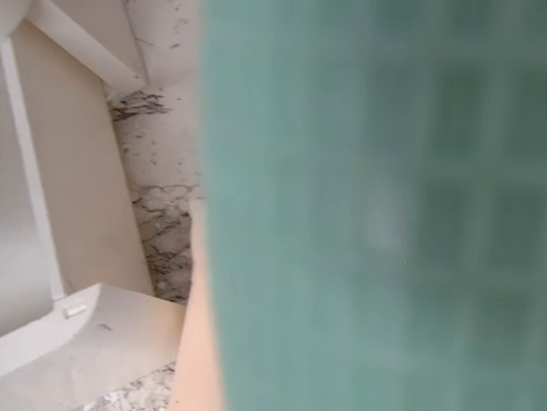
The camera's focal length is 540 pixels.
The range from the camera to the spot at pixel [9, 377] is 25.1 cm.
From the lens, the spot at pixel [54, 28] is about 31.4 cm away.
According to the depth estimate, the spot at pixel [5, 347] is 24.7 cm from the camera.
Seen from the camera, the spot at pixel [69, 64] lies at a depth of 33.2 cm.
